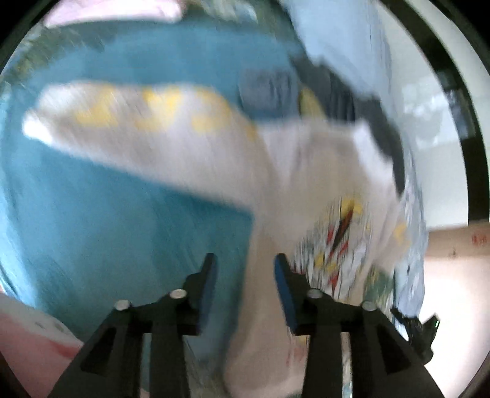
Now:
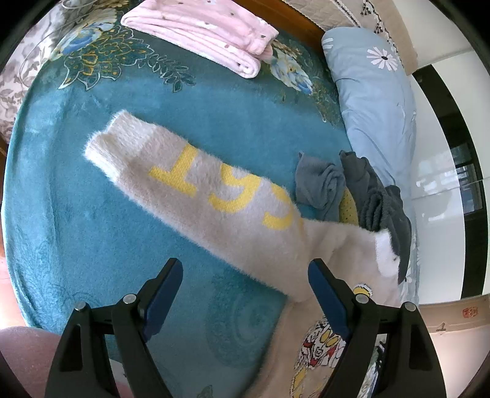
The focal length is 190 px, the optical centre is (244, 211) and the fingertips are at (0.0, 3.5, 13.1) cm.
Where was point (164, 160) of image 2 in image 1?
[85, 105]
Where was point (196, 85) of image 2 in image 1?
[118, 42]
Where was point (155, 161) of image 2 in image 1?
[78, 110]
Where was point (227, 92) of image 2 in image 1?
[153, 37]
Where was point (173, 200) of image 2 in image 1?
[96, 136]
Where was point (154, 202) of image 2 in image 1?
[80, 144]
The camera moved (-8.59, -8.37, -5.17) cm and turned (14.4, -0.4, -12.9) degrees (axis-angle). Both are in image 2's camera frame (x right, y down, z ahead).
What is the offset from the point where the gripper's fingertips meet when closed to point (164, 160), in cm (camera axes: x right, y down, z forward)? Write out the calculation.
In image 1: (85, 105)
Lens distortion: too large to triangulate
Estimated depth ≈ 17.9 cm
Right of the camera ≈ -8.4 cm
Down from the camera ≈ -5.3 cm
Offset = (right, down, depth) - fingertips = (-8.4, -5.3, 17.9) - (0.0, 3.5, 13.1) = (-8.4, -8.8, 4.8) cm
Between the fingers? no
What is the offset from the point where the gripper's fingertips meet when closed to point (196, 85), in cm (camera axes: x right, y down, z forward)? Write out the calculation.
In image 1: (118, 42)
Lens distortion: too large to triangulate
Estimated depth ≈ 23.0 cm
Right of the camera ≈ -7.2 cm
Down from the camera ≈ -18.7 cm
Offset = (right, down, depth) - fingertips = (-7.2, -18.7, 23.0) - (0.0, 3.5, 13.1) = (-7.2, -22.2, 9.9) cm
Between the fingers? no
